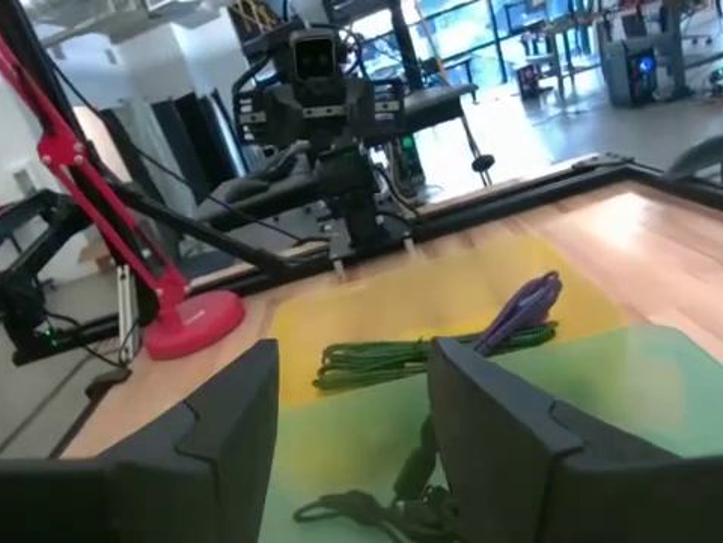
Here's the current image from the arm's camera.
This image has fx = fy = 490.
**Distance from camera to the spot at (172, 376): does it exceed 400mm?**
Yes

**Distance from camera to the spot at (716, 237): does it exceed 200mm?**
Yes

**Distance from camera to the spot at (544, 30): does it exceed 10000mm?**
No

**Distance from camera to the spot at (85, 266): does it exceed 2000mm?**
Yes

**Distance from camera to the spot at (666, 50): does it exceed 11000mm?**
No

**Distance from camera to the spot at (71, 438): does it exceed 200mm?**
Yes

